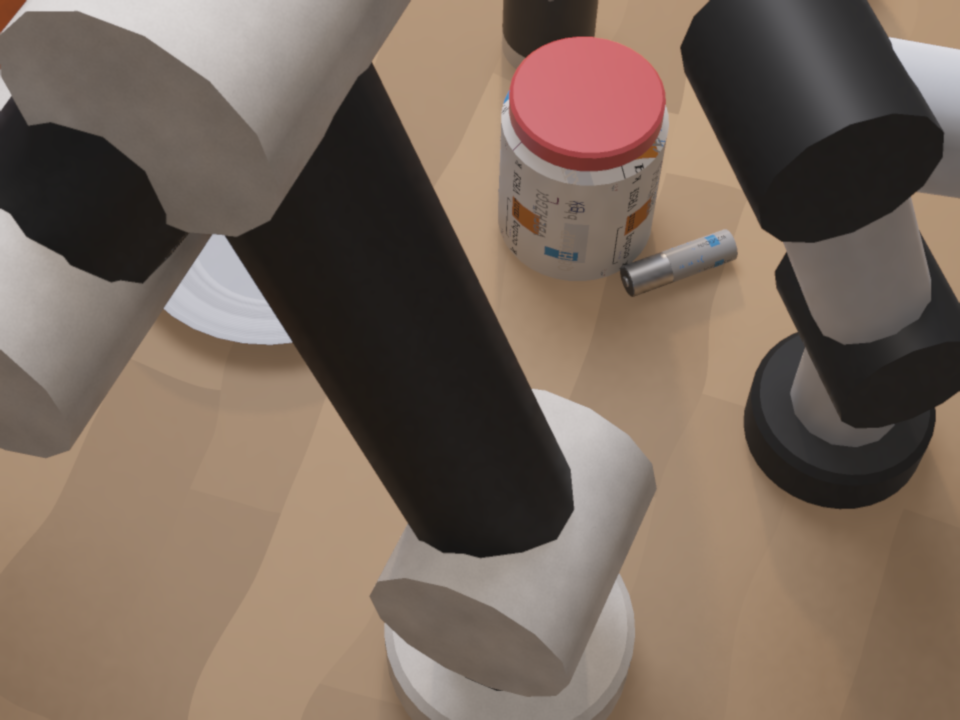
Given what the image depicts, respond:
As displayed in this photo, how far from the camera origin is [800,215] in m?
0.621

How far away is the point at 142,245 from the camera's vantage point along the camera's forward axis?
52.6 centimetres

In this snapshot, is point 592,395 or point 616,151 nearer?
point 616,151

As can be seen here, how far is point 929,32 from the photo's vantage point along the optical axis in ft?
3.430

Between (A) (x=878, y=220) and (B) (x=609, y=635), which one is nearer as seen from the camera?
(A) (x=878, y=220)

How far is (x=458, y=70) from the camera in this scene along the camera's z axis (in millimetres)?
1024

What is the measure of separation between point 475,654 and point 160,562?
0.214m

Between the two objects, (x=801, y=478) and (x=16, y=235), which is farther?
(x=801, y=478)

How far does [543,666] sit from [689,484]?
0.712 feet

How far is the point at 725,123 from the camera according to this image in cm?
62.1

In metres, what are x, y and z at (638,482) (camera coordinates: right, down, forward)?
(0.067, 0.052, 0.716)

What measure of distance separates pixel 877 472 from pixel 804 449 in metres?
0.038

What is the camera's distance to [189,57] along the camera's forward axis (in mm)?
449

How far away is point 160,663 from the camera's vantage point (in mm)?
825

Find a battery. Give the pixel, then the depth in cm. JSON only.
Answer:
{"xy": [678, 262], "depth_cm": 93.2}

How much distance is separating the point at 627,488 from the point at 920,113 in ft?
0.678

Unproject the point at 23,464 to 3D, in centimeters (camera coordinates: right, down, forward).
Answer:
(-23.9, 5.5, 88.1)

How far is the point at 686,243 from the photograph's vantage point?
0.941 meters
